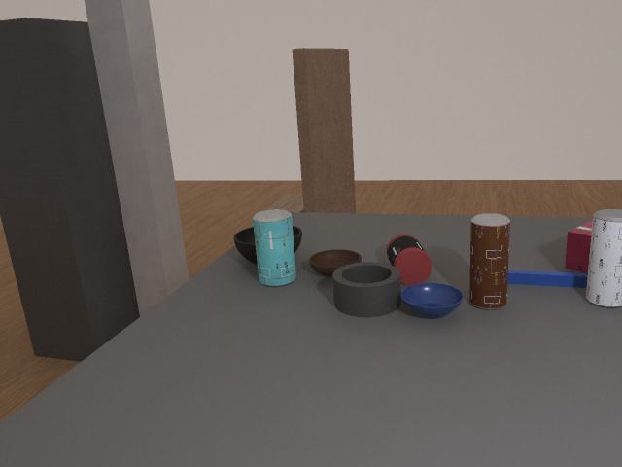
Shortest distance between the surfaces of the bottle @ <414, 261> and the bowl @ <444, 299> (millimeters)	61
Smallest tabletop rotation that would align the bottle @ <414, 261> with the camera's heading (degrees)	0
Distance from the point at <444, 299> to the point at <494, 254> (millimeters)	103
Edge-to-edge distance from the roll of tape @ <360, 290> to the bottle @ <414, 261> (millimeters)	23
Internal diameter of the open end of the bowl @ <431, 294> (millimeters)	85
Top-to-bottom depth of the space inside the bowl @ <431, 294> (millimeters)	24
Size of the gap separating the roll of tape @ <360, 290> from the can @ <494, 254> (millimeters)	101
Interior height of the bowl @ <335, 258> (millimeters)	23
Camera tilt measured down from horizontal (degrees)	17
